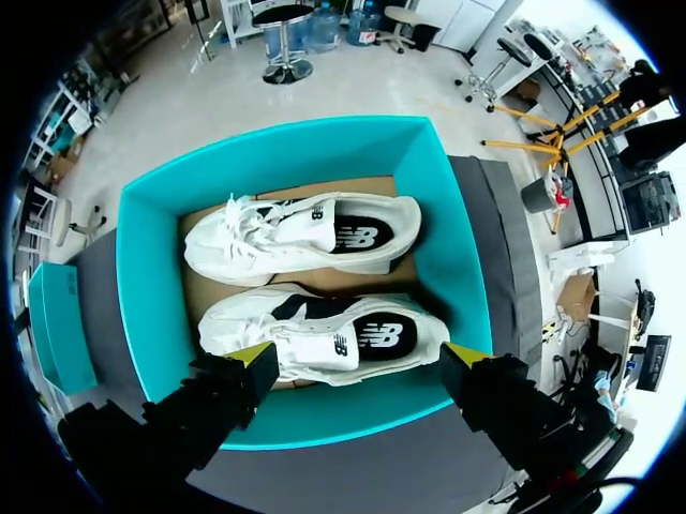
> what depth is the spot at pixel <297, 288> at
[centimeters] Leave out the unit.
27.5
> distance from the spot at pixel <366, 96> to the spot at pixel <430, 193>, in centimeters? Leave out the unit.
146.6
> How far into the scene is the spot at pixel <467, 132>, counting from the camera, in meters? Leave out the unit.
1.339
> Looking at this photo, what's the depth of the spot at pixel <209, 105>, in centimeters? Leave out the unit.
105.6
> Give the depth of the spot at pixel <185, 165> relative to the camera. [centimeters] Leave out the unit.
16.4
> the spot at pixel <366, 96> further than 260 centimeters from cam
No
